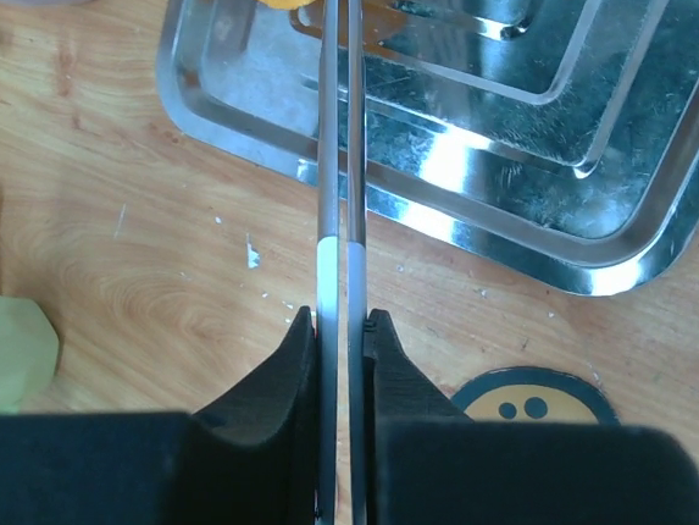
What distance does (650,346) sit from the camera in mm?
202

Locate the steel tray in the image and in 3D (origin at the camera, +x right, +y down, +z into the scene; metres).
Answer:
(616,252), at (0.103, -0.004, 0.198)

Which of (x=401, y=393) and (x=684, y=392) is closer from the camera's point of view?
(x=401, y=393)

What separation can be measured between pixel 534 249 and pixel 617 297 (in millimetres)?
38

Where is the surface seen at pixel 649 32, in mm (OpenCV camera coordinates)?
(112, -86, 188)

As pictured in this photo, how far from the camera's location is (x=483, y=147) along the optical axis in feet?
0.717

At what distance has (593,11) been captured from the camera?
0.195 m

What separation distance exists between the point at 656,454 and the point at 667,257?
0.185 meters

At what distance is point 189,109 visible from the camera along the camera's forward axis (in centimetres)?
26.9

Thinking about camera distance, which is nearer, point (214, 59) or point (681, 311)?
point (681, 311)

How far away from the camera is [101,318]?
0.328 metres

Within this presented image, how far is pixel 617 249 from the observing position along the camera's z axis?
0.198 metres

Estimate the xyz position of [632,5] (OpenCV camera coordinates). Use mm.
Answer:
(106, -96, 189)

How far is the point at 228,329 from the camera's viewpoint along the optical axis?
0.947 ft

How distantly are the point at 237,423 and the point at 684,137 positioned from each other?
19.1 cm

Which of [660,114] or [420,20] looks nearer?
[660,114]

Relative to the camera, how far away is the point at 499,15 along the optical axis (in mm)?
209

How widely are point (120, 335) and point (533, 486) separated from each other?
12.97 inches
